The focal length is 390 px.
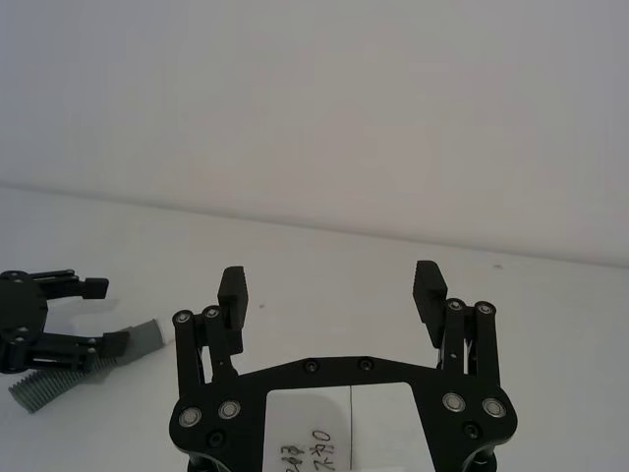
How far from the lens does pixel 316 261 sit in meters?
0.453

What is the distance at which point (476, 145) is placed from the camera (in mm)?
417

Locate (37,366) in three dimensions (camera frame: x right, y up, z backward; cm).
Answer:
(-19.4, -9.1, -26.6)

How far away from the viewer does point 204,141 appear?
18.66 inches

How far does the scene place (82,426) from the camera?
276 millimetres

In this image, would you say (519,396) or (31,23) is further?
(31,23)

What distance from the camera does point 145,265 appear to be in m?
0.428

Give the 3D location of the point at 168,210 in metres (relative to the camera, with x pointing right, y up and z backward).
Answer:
(-0.201, 0.034, -0.525)

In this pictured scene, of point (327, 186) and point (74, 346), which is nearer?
point (74, 346)

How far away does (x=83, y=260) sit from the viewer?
1.414 ft

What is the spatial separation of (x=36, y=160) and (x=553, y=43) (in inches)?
25.11

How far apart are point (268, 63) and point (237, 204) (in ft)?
0.617

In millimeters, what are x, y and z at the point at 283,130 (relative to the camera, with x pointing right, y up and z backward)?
(-38, 122, -448)

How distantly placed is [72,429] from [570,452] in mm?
360

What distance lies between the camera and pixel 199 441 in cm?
10.0

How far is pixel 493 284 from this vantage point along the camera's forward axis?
43.0cm

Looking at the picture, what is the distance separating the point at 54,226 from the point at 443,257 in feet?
1.597

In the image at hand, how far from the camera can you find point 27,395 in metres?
0.269

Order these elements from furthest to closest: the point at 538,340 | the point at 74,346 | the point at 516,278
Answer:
the point at 516,278, the point at 538,340, the point at 74,346

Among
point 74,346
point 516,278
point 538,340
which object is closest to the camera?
point 74,346

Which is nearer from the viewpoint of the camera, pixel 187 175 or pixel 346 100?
pixel 346 100

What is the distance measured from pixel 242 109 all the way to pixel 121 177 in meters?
0.212

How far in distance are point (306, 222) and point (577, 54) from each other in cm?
33.8
